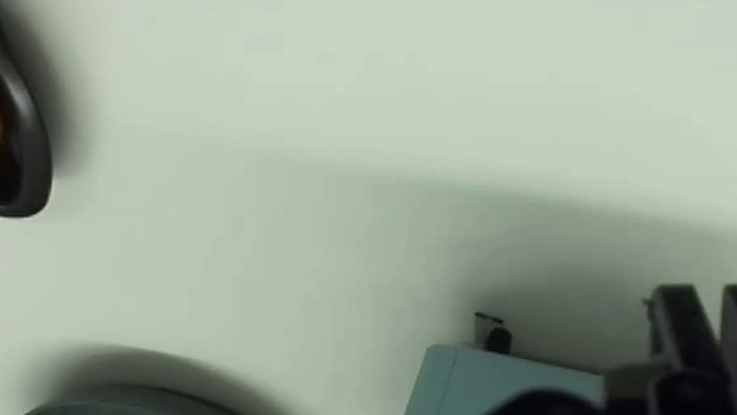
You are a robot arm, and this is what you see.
Query: What's the distance from my viewpoint to point column 271, row 196? Tell me briefly.
Result: Looks like 53.1 cm.
Query: 100 cm — is the black tray at pixel column 32, row 163 closer than that to the camera? Yes or no?
Result: yes
Query: Is it the case that point column 495, row 41 lies farther from the camera than point column 117, row 74? Yes or no?
Result: no
Query: How far does the camera sit from point column 177, row 281? Tell me briefly.
Result: Maybe 60.7 cm.
